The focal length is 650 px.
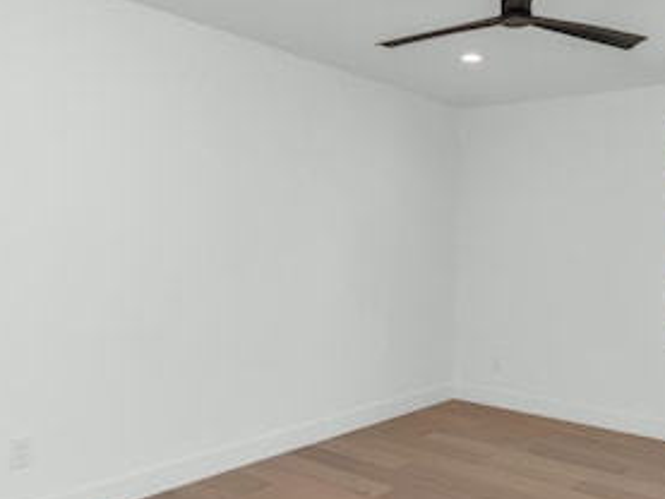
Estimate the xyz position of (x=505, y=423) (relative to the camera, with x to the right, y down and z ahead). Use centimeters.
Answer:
(129, 130, 465)

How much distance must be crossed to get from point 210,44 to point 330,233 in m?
1.36

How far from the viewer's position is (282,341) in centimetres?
414

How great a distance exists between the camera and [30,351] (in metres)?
3.13

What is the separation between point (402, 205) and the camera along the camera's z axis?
196 inches

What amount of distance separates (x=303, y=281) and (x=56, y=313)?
4.97 ft

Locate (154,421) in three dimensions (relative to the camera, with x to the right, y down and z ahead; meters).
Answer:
(-0.90, 0.91, 3.54)

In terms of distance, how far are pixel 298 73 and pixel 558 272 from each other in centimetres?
237

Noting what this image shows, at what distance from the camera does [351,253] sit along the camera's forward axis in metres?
4.60

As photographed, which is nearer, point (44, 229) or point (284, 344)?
point (44, 229)

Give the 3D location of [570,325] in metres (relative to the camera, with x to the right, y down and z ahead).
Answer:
(1.81, 0.58, 4.73)

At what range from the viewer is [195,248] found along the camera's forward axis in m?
3.72

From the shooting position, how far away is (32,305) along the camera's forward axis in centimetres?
315

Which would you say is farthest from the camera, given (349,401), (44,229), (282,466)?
(349,401)

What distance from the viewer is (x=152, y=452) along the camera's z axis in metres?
3.52

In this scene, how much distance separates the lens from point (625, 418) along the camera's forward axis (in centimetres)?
434

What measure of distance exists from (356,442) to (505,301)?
68.2 inches

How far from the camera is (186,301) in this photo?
368 cm

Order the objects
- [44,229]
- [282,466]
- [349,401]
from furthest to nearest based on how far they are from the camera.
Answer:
[349,401] > [282,466] > [44,229]

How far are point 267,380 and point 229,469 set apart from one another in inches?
22.0

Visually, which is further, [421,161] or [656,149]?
[421,161]

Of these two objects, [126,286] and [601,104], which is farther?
[601,104]

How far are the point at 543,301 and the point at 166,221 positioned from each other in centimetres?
285
